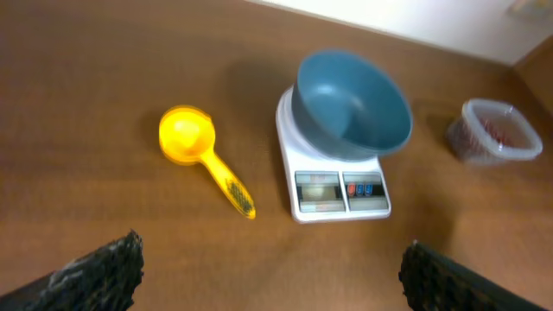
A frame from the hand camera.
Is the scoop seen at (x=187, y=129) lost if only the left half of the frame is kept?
No
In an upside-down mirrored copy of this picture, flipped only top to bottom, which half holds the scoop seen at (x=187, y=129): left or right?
Left
